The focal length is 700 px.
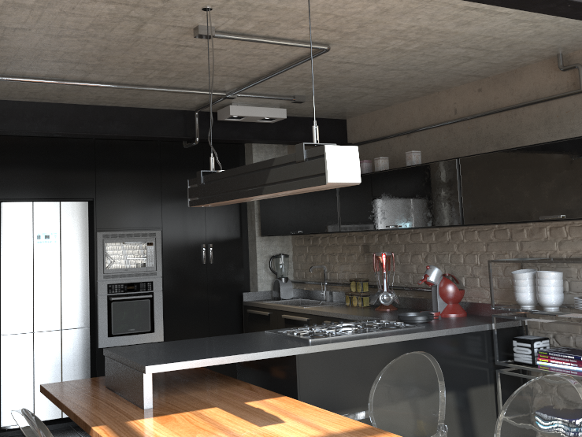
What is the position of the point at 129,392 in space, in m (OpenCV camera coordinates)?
(-0.77, 0.83, 3.37)

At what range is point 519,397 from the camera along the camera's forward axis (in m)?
2.68

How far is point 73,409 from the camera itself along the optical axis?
10.5 ft

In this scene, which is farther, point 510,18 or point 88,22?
point 510,18

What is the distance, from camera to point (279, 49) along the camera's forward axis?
3.65 meters

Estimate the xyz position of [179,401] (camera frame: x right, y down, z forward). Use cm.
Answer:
(-52, 86, 331)

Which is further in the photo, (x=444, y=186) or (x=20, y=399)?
(x=20, y=399)

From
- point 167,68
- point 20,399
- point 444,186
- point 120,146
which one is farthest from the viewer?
point 120,146

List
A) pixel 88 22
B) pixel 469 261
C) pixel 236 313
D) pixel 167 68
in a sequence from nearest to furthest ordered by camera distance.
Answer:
pixel 88 22
pixel 167 68
pixel 469 261
pixel 236 313

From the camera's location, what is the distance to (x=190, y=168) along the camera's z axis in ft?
21.1

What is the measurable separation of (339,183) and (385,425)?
1.52 m

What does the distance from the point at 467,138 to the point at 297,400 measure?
234cm

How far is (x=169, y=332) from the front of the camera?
6.26 meters

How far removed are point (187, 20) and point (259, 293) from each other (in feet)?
12.5

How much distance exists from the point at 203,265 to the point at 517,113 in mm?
3227

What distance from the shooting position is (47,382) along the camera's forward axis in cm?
570

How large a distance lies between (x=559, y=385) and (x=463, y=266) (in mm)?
2270

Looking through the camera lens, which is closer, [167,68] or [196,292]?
[167,68]

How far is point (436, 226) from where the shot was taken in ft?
14.8

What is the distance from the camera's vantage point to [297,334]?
4075 mm

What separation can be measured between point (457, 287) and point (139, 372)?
2295mm

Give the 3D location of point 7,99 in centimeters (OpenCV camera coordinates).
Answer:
(-190, -79, 452)

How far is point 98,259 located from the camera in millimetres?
5951
